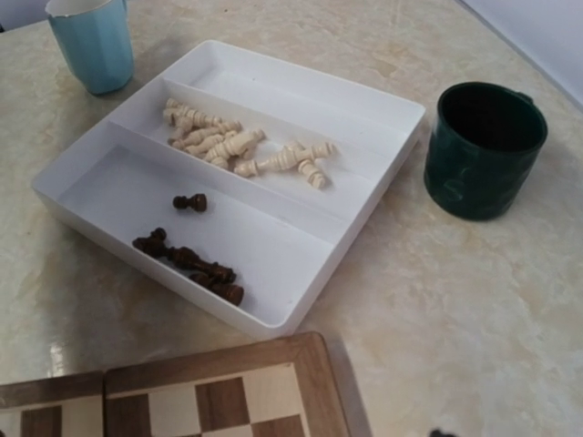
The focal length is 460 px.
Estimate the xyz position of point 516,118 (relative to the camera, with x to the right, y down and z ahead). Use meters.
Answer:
(0.193, -0.084, 0.362)

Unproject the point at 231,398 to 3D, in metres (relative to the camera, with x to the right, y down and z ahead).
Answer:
(-0.034, 0.109, 0.270)

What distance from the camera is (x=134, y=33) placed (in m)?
0.61

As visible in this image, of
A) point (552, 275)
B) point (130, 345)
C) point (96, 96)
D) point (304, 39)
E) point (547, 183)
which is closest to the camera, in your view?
point (130, 345)

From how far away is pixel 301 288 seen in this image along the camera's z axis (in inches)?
13.50

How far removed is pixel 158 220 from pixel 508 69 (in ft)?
1.47

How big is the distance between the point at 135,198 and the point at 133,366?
0.562 feet

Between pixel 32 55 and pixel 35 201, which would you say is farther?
pixel 32 55

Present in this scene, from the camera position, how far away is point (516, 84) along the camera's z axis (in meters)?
0.51

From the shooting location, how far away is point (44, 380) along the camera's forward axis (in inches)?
10.91

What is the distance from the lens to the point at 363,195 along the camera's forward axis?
1.310ft

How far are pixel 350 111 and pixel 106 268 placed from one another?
11.10 inches

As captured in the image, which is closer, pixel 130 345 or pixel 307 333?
pixel 307 333

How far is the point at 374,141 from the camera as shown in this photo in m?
0.44

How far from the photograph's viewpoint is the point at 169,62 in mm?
555

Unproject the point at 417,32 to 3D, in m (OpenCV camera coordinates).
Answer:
(0.175, -0.250, 0.585)

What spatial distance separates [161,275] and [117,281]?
1.89 inches

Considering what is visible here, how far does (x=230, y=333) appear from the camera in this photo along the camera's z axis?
12.78 inches

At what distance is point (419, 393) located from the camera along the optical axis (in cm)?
29.2

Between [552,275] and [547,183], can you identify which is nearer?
[552,275]

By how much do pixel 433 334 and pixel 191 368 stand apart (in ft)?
0.55

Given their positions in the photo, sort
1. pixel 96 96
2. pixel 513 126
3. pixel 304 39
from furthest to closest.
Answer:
pixel 304 39 > pixel 96 96 > pixel 513 126

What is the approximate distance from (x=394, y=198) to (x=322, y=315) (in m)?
0.13
